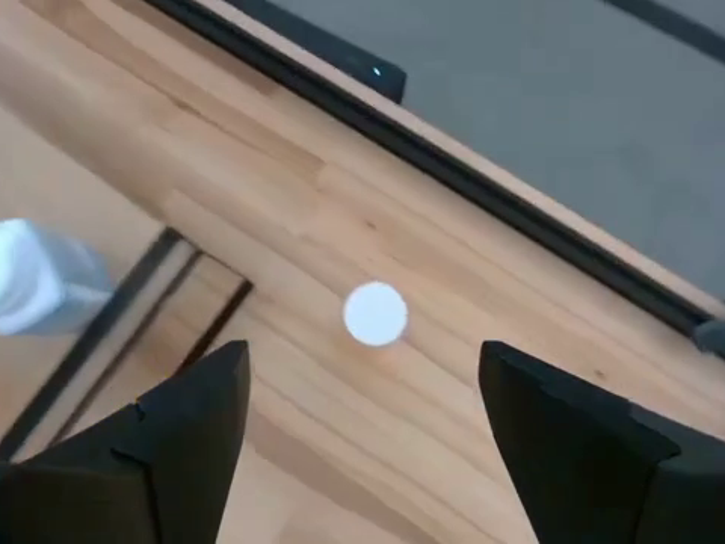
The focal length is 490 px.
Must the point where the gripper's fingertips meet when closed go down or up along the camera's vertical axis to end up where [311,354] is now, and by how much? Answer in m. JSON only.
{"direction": "down", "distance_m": 0.050}

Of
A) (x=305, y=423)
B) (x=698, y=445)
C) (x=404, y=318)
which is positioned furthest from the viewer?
(x=305, y=423)

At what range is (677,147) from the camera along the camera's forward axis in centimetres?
132.3

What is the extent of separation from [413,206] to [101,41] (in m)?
0.337

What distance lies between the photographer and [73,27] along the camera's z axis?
45.4 centimetres

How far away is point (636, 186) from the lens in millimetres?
1304

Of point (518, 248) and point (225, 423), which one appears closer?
point (225, 423)

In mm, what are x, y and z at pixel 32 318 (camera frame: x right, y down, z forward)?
(-148, 21, 207)

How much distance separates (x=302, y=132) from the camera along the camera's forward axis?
0.442 m

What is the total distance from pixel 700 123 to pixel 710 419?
1.211 meters

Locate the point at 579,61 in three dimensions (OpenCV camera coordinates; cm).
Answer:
(57.7, -56.4, 136.0)

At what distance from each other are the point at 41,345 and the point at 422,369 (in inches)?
10.86

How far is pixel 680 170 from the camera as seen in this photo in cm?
131.2

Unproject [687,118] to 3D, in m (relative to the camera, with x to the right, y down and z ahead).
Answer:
(0.840, -0.397, 1.336)

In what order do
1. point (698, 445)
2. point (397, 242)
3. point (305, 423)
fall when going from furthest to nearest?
point (397, 242)
point (305, 423)
point (698, 445)

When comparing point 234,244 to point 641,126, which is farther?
point 641,126

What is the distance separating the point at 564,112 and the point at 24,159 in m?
1.331

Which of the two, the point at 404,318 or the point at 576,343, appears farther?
the point at 576,343

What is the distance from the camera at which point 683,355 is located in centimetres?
41.5

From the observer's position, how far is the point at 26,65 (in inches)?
17.61

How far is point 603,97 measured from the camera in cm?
134.3

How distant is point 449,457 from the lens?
1.310 feet

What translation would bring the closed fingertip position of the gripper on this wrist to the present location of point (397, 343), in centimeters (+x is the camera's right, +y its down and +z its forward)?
(2.7, 4.1, 30.4)

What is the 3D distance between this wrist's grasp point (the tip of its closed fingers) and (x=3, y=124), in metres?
0.300

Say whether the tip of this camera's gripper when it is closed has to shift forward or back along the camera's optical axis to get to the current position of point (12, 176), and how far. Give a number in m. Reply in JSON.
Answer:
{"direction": "forward", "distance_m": 0.167}

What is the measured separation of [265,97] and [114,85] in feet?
0.478

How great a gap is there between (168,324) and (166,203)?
0.109m
